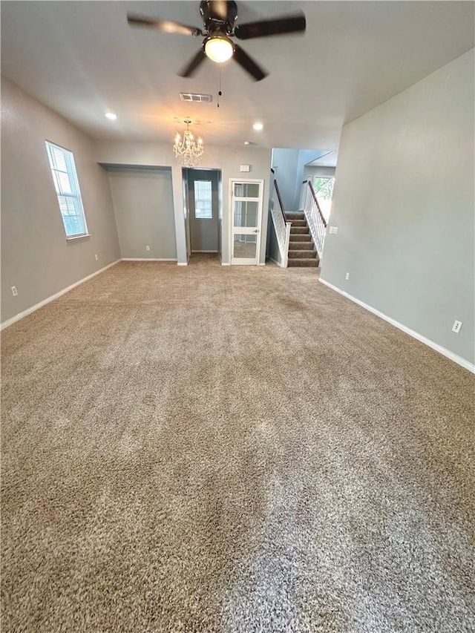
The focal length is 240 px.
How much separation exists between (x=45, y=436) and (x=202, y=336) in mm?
1566

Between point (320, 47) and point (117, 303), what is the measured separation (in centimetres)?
371

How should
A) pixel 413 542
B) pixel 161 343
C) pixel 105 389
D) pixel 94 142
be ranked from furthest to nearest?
pixel 94 142, pixel 161 343, pixel 105 389, pixel 413 542

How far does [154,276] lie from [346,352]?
4134mm

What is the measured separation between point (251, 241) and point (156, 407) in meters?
5.50

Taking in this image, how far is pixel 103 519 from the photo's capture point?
43.1 inches

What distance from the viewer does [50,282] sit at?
12.3 ft

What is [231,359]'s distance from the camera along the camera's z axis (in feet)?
7.67

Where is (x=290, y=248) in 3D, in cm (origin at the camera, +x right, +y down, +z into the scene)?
(150, -194, 693)

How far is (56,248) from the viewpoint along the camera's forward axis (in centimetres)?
388

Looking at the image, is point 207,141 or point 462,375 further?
point 207,141

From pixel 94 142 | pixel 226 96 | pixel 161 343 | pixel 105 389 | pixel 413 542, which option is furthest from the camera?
pixel 94 142

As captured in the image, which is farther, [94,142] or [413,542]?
[94,142]

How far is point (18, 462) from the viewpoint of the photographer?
4.40 ft

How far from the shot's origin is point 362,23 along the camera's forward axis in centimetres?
192

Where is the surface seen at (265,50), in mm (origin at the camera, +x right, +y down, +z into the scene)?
(256, -2451, 2248)

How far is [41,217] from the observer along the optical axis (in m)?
3.49

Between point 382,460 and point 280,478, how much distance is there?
2.03 feet

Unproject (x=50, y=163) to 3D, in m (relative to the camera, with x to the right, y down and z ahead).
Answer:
(-2.87, -2.34, 3.74)

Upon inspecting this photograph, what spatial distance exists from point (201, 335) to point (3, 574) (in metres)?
2.06

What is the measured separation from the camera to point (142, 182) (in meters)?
6.21

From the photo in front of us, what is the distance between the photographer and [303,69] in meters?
2.54
